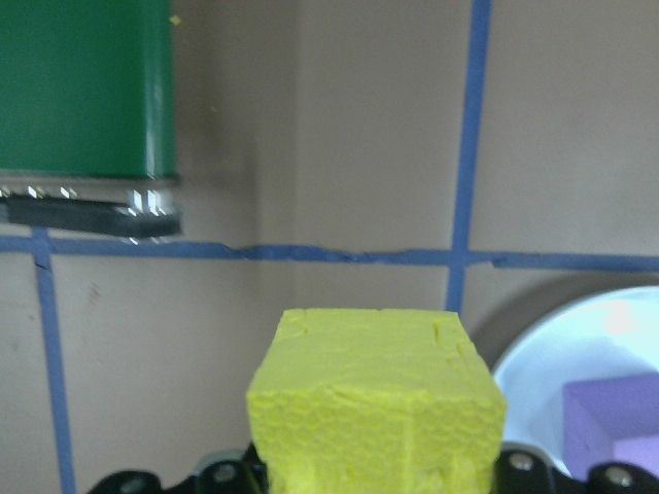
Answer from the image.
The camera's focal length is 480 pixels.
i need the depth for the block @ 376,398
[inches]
Roughly 4.2 inches.

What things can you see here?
There is a yellow foam block, a purple block, a pale round dish, a green object with a dark edge, blue tape lines and parts of a black gripper.

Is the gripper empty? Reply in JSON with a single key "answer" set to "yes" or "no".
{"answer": "no"}

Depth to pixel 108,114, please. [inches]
It's 7.7 inches away.

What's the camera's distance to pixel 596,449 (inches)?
It's 10.1 inches away.

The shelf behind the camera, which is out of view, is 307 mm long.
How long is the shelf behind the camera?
The shelf behind the camera is 307 mm long.

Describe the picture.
A gripper holds a yellow foam block above a beige surface marked with blue tape, with a green object at the upper left and a purple block in a pale dish at the lower right.

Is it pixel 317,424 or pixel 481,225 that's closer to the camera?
Pixel 317,424, by the look of it.

